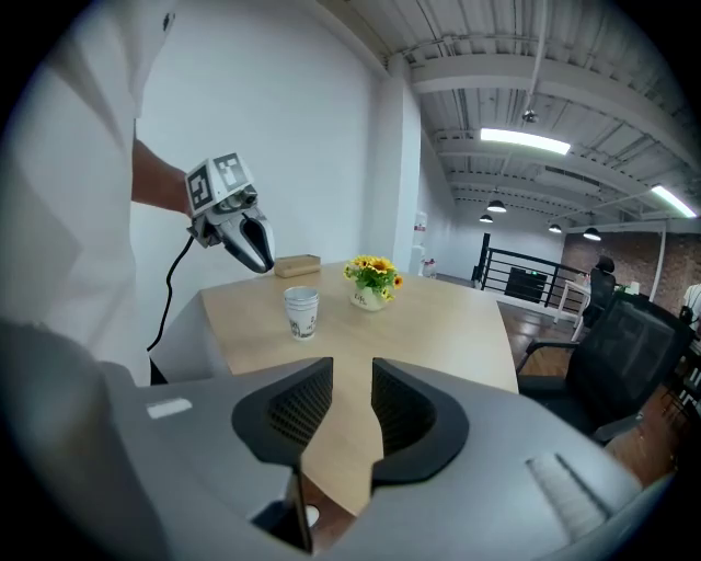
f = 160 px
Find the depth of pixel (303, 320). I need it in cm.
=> 34.6 cm, roughly.
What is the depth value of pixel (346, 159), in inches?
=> I'd estimate 41.5 in.
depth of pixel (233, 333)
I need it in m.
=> It's about 0.350 m away.
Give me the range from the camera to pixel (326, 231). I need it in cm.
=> Roughly 108.9 cm.
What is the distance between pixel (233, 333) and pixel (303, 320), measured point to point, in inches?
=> Best guess: 7.7 in.
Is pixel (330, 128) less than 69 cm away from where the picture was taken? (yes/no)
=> no
